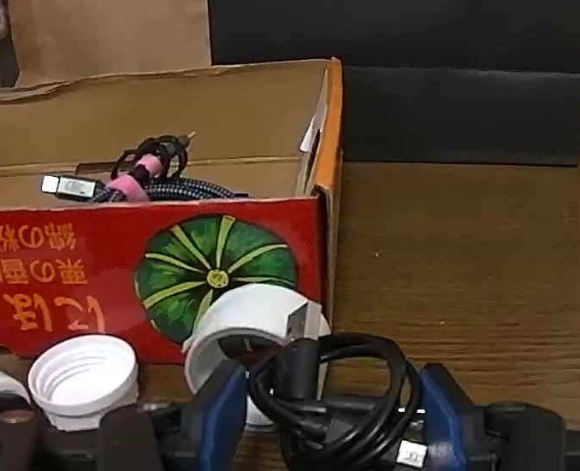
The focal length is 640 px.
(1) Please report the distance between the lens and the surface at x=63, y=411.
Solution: 20.0 centimetres.
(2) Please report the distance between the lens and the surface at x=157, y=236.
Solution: 21.4 centimetres.
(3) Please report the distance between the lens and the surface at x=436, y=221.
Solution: 34.2 centimetres.
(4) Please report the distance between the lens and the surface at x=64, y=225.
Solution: 21.5 centimetres.
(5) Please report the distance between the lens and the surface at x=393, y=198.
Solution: 37.5 centimetres.
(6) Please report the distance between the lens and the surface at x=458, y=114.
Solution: 40.7 centimetres.
